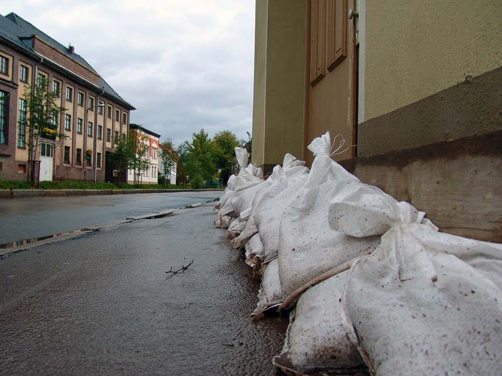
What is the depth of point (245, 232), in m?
2.66
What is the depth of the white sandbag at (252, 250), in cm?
224.8
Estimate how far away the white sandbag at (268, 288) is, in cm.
157.4
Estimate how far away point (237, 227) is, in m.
3.49
